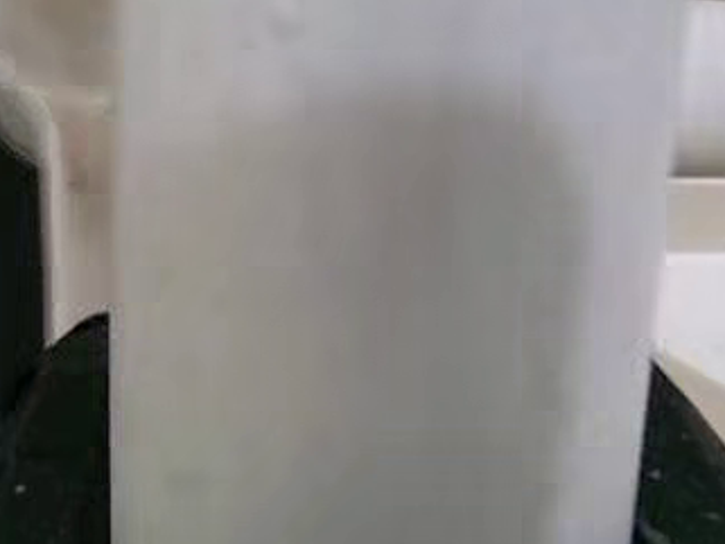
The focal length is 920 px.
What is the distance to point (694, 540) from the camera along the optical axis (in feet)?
0.223

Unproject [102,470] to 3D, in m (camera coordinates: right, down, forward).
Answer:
(-0.019, 0.015, 0.067)

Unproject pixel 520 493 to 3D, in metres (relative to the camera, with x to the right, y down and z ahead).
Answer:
(0.009, 0.013, 0.058)

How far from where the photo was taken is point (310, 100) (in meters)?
0.053

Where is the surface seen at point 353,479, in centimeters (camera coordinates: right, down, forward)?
(-0.1, 1.2, 5.6)

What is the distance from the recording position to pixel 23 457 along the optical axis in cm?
6.9

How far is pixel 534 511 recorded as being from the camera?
0.193 ft

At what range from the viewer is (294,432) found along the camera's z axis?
0.055m

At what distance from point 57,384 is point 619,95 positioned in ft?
0.161

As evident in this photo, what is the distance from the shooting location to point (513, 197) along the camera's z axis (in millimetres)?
55

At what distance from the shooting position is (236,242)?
0.055 m

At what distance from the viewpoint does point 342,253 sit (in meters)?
0.054

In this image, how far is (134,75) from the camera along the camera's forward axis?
0.193 feet

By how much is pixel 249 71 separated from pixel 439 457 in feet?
0.084

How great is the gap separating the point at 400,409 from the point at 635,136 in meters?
0.022

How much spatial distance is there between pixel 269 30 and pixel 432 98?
0.010 meters
